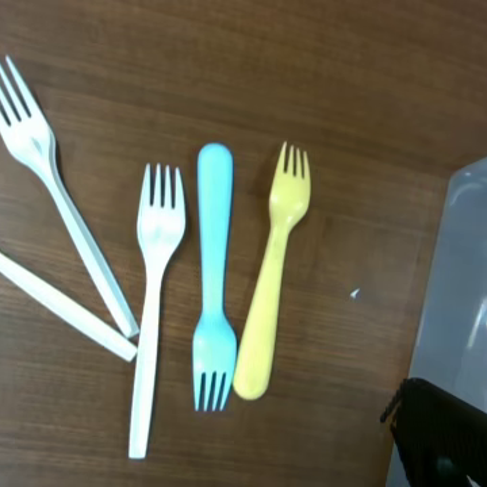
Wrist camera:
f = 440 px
How far off are the gripper fingertips from the yellow plastic fork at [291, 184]?
1) 9.8 centimeters
2) 19.9 centimeters
3) 40.7 centimeters
-> 2) 19.9 centimeters
